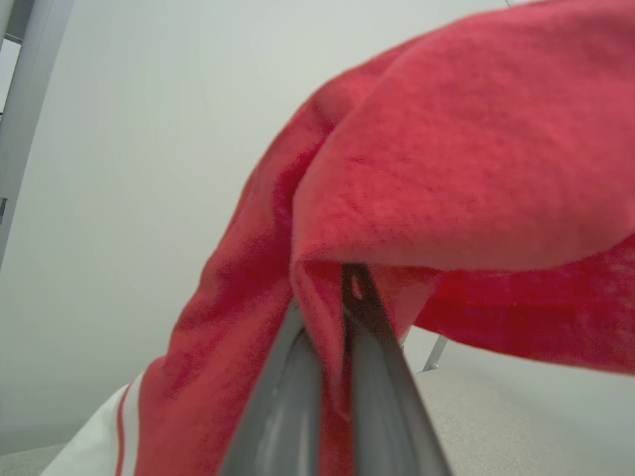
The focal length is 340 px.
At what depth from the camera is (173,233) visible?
1.880ft

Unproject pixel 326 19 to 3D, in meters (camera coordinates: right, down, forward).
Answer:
(0.016, -0.374, 0.574)

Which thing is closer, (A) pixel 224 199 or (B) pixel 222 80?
(B) pixel 222 80

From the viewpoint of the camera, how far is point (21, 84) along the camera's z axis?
391mm

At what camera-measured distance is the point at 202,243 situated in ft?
2.00

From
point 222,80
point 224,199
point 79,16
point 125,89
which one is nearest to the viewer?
point 79,16

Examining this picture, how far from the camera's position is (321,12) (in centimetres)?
56.3

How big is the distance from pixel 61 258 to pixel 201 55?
0.35 metres

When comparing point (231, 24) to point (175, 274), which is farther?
point (175, 274)

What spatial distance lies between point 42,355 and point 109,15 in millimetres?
490

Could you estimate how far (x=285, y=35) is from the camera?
1.788ft

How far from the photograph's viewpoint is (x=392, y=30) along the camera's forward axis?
0.66 m

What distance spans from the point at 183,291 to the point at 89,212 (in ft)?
0.68

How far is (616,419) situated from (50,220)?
110.4 cm

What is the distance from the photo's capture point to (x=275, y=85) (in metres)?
0.57

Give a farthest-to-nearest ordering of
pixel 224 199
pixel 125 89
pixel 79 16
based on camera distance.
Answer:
pixel 224 199 > pixel 125 89 > pixel 79 16

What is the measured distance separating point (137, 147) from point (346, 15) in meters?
0.41

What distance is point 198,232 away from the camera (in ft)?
1.97

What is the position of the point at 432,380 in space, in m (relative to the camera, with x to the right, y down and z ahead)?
(0.232, 0.290, 0.668)

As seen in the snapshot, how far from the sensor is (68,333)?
53.7 cm

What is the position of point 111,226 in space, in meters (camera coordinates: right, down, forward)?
(-0.301, -0.017, 0.511)

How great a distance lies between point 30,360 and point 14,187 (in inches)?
10.64

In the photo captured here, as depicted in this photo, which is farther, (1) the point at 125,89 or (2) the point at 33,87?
(1) the point at 125,89
